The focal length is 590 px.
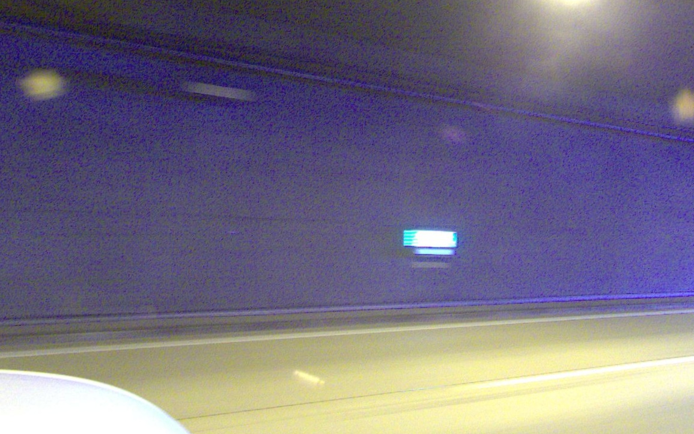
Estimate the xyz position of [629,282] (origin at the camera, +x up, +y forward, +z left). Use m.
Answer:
(-1.62, 14.63, -7.29)

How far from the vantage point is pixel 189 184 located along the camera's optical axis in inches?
396

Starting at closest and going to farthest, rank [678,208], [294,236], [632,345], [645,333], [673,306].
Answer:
[632,345], [645,333], [294,236], [673,306], [678,208]

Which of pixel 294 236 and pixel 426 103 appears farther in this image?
pixel 426 103

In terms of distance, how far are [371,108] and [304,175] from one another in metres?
1.98

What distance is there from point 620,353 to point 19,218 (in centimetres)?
868

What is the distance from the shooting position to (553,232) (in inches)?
536

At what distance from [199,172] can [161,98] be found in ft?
4.18

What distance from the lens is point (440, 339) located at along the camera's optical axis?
8487 mm

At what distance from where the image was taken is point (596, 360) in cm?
703

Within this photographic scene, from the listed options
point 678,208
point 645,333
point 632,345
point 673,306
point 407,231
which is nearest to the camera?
point 632,345

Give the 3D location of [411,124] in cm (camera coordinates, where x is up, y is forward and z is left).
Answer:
(181, 1199, -132)

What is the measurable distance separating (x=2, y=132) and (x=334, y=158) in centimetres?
520

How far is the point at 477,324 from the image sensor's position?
32.1 ft

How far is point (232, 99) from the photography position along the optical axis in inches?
413

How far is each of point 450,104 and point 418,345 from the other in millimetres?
6130

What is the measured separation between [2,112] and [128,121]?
1661 millimetres

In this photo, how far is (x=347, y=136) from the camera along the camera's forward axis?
1140 centimetres

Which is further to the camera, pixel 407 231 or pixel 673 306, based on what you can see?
pixel 673 306

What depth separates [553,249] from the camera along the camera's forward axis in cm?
1358

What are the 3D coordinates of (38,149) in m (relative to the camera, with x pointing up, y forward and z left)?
(0.95, 9.23, 4.53)

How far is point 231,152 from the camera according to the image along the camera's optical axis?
1045 centimetres
